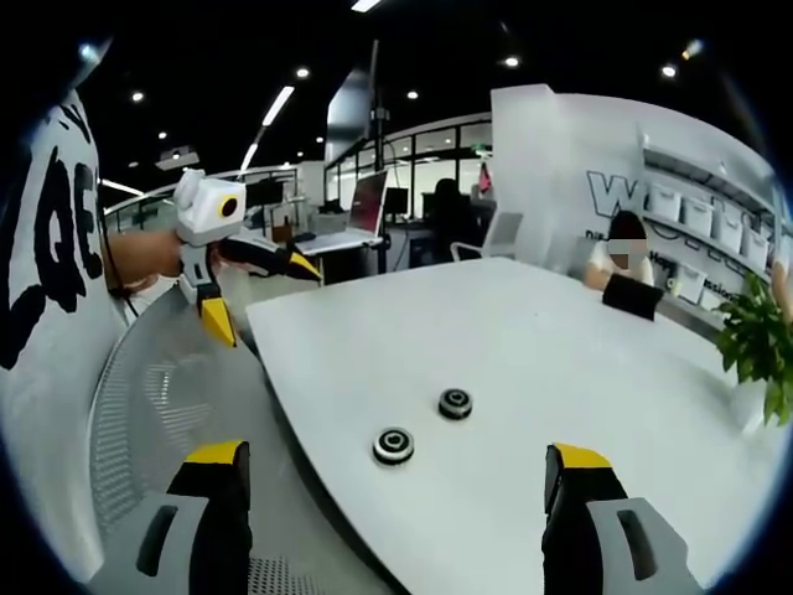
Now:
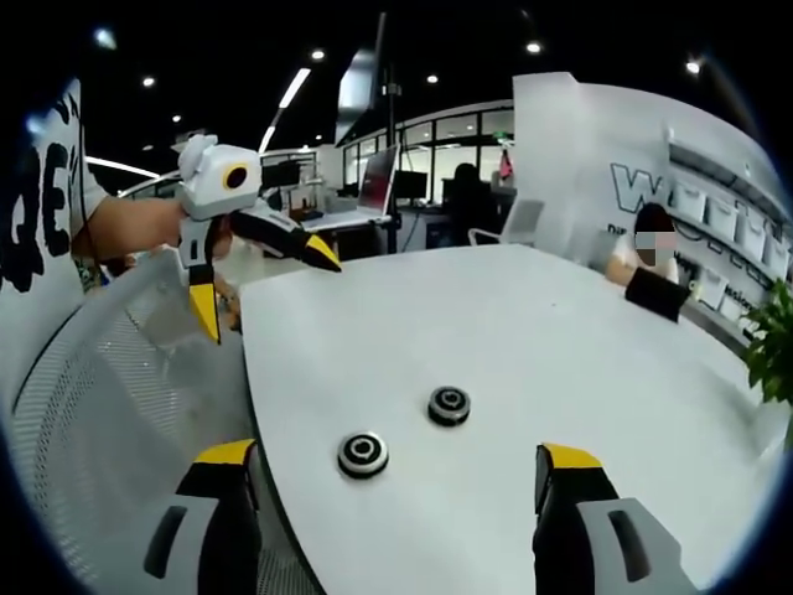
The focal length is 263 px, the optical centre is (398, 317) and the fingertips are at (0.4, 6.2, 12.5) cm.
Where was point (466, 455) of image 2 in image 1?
[476, 446]
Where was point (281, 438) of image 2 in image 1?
[318, 436]
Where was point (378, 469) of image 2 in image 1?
[406, 456]
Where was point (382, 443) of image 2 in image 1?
[409, 436]
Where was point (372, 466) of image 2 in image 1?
[402, 454]
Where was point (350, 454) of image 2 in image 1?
[384, 445]
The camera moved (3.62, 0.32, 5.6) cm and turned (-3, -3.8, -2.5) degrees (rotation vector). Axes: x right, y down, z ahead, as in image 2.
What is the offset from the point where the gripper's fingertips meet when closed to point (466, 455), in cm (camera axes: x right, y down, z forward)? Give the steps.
Same point in image 1: (476, 446)
Lens distortion: large, but it mostly cancels out here
With the camera's turn undone = (476, 446) rotated by (3, 3.8, 2.5) degrees = (488, 435)
Parallax in x = 488 − 466 = 22 px
Pixels from centre = 488 − 398 = 90 px
Depth = (focal length × move right − pixels from centre × move ahead) / parallax = (263 × 3.62 − 90 × 5.6) / 22 = (952.06 − 504) / 22 = 448.06 / 22 = 20.4 cm
Right of the camera ≈ 6.0 cm
Down from the camera ≈ 12.2 cm
Offset = (right, down, depth) − fingertips = (6.0, 12.2, 20.4) − (0.4, 6.2, 12.5) = (5.6, 6.0, 7.9) cm
Between the fingers? no
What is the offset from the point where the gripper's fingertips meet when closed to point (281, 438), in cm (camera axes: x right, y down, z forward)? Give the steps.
Same point in image 1: (318, 436)
Lens distortion: too large to triangulate
Depth ≈ 21.8 cm
Right of the camera ≈ -11.3 cm
Down from the camera ≈ 11.7 cm
Offset = (right, down, depth) − fingertips = (-11.3, 11.7, 21.8) − (0.4, 6.2, 12.5) = (-11.7, 5.5, 9.3) cm
Between the fingers? no
